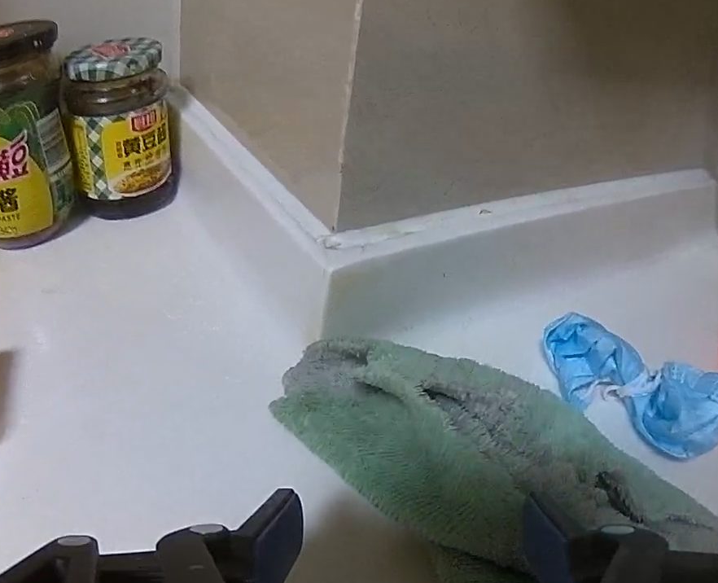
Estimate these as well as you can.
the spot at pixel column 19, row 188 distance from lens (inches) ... 12
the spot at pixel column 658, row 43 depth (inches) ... 11
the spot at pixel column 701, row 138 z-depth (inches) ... 14
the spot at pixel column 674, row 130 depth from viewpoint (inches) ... 13
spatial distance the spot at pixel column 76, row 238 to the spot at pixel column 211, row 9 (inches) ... 6
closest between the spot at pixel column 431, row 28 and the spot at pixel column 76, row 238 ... spot at pixel column 431, row 28
